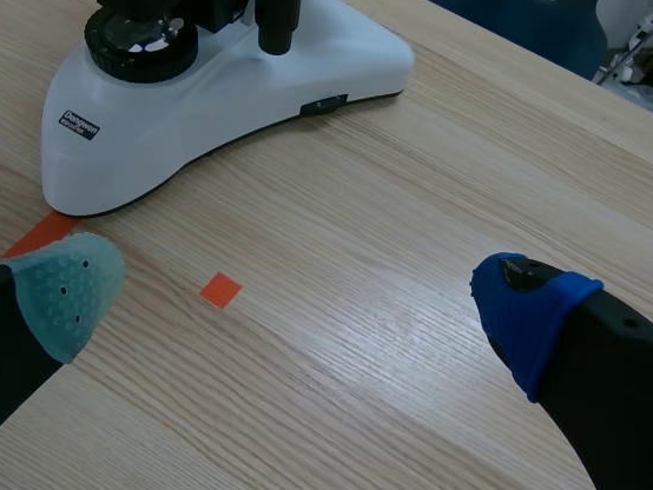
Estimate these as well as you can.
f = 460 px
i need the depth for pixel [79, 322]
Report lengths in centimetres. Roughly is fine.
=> About 10 cm.
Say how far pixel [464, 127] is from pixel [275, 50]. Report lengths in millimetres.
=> About 192 mm.
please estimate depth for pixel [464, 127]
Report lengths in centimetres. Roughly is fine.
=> About 41 cm.
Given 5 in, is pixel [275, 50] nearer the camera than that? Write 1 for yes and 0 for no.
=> 0
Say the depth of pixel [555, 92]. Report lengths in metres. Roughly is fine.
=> About 0.45 m.
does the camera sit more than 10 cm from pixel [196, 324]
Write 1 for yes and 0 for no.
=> 1
